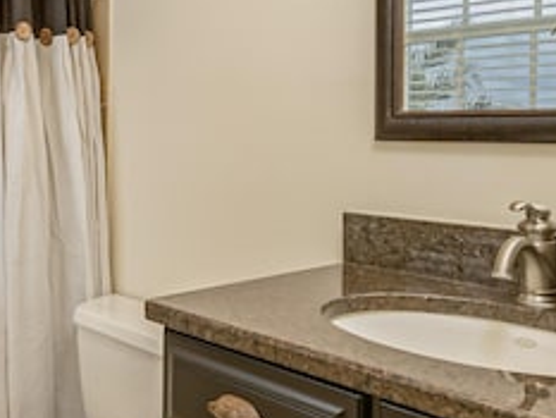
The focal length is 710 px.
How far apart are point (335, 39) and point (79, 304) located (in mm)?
1008

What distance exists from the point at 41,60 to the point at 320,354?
136cm

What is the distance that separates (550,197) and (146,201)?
107 cm

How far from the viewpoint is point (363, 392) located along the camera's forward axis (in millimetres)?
868

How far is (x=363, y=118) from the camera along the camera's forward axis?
4.86 feet

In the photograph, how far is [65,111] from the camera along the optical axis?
1928 millimetres

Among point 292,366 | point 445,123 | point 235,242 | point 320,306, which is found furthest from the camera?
point 235,242

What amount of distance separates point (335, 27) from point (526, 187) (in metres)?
0.49

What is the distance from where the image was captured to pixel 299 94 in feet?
5.18

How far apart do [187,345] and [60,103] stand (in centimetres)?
110

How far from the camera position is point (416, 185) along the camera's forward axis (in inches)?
55.9

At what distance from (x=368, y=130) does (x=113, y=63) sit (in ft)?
3.00

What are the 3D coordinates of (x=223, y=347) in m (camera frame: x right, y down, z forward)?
(-0.08, 0.19, 1.01)

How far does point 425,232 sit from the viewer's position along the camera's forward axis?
54.5 inches

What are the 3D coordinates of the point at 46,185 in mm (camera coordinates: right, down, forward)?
(-651, -66, 1899)

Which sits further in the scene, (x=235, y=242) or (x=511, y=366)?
(x=235, y=242)

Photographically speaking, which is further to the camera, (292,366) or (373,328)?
(373,328)

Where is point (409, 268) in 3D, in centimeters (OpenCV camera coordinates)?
(23, 11, 141)

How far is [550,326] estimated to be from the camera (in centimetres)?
114

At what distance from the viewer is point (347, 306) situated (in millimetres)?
1197

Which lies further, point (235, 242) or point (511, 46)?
point (235, 242)

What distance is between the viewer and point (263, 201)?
65.6 inches

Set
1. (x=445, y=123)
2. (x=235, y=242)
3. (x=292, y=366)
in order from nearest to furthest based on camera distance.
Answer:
(x=292, y=366) → (x=445, y=123) → (x=235, y=242)
